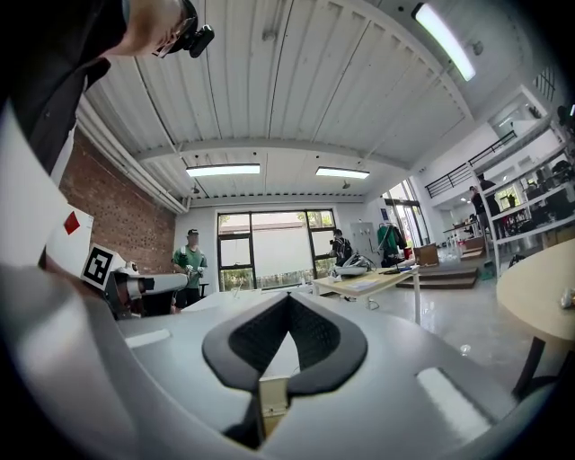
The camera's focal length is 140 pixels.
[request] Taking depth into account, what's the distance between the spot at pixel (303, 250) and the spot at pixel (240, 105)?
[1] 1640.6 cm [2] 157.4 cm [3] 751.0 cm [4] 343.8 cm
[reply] [4]
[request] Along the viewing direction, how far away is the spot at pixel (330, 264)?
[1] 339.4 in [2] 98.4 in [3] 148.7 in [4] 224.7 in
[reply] [3]
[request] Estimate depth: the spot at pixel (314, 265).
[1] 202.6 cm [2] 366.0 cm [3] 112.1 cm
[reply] [2]
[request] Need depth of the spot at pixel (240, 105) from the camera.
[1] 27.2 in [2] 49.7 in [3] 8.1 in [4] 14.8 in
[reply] [2]
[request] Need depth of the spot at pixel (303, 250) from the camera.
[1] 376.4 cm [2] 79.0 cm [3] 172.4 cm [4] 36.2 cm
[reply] [1]
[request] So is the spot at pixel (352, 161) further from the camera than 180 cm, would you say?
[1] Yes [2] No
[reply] [1]
